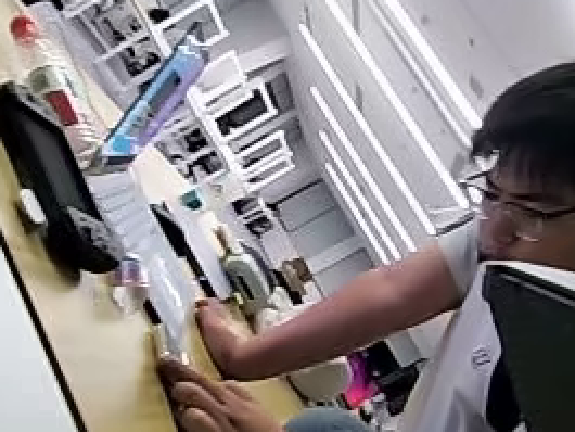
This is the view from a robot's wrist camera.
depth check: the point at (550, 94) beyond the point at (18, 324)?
Yes.
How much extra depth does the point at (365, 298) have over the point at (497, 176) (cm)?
13.5
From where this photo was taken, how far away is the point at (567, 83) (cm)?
74.3
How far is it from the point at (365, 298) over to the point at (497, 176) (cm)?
24.2
